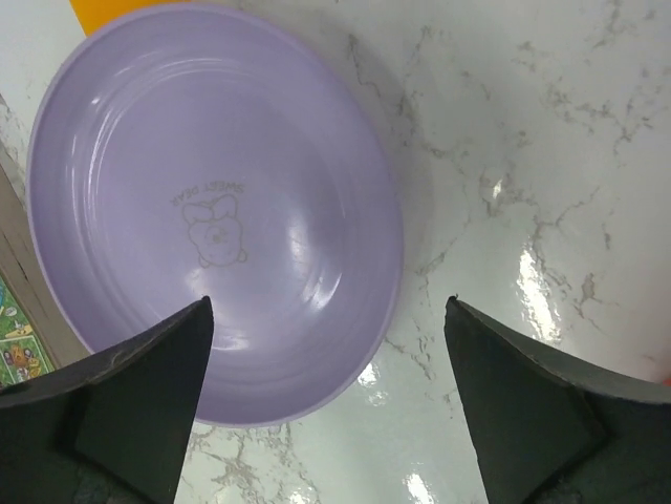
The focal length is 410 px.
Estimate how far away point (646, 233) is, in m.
0.162
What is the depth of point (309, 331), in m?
0.216
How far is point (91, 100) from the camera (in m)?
0.200
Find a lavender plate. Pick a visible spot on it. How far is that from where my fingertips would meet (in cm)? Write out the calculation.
Where the fingertips would meet: pixel (328, 310), depth ≈ 14.9 cm
Lavender plate: pixel (203, 162), depth ≈ 21.0 cm
Forward = object depth - fingertip depth = 21.0 - 14.9 = 6.1 cm
Right of the fingertips ≈ -6.5 cm
Down from the fingertips ≈ -6.7 cm
Total distance = √(forward² + right² + down²) = √(6.1² + (-6.5)² + (-6.7)²) = 11.2 cm
